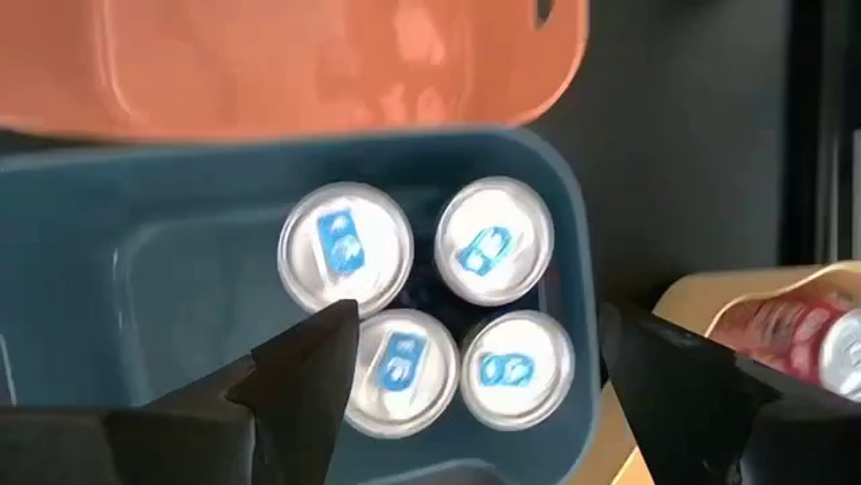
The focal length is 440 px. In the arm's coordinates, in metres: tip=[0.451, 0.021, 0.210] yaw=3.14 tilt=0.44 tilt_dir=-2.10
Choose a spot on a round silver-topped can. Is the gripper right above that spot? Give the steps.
Round silver-topped can: pixel (408, 368)
Going straight down, the gripper lands at: (412, 287)
Error right in the image ≈ -0.005 m
Error up in the image ≈ -0.031 m
Image right, in the arm's axes = (cos(yaw), sin(yaw)) = (cos(3.14), sin(3.14)) = (-1.000, 0.002)
Image up, in the arm's axes = (-sin(yaw), cos(yaw)) = (-0.002, -1.000)
Move = error right · image right + error up · image up = -0.005 · (-1.000, 0.002) + (-0.031) · (-0.002, -1.000) = (0.005, 0.031) m
New position = tip + move = (0.451, 0.021) + (0.005, 0.031) = (0.456, 0.052) m
Length of the move = √(0.005² + 0.031²) = 0.031 m
Lined up (within 0.02 m)? 0.031 ≥ 0.02, so no
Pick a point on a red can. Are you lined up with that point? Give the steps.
Red can: pixel (797, 332)
Going straight down, the gripper lands at: (412, 287)
Error right in the image ≈ 0.240 m
Error up in the image ≈ -0.032 m
Image right, in the arm's axes = (cos(yaw), sin(yaw)) = (cos(3.14), sin(3.14)) = (-1.000, 0.002)
Image up, in the arm's axes = (-sin(yaw), cos(yaw)) = (-0.002, -1.000)
Move = error right · image right + error up · image up = 0.240 · (-1.000, 0.002) + (-0.032) · (-0.002, -1.000) = (-0.240, 0.032) m
New position = tip + move = (0.451, 0.021) + (-0.240, 0.032) = (0.211, 0.053) m
Length of the move = √((-0.240)² + 0.032²) = 0.242 m
Lined up (within 0.02 m)? 0.242 ≥ 0.02, so no
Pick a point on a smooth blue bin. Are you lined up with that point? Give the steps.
Smooth blue bin: pixel (144, 297)
Going straight down, the gripper lands at: (412, 287)
Error right in the image ≈ -0.153 m
Error up in the image ≈ -0.012 m
Image right, in the arm's axes = (cos(yaw), sin(yaw)) = (cos(3.14), sin(3.14)) = (-1.000, 0.002)
Image up, in the arm's axes = (-sin(yaw), cos(yaw)) = (-0.002, -1.000)
Move = error right · image right + error up · image up = -0.153 · (-1.000, 0.002) + (-0.012) · (-0.002, -1.000) = (0.153, 0.012) m
New position = tip + move = (0.451, 0.021) + (0.153, 0.012) = (0.604, 0.033) m
Length of the move = √(0.153² + 0.012²) = 0.153 m
Lined up (within 0.02 m)? 0.153 ≥ 0.02, so no
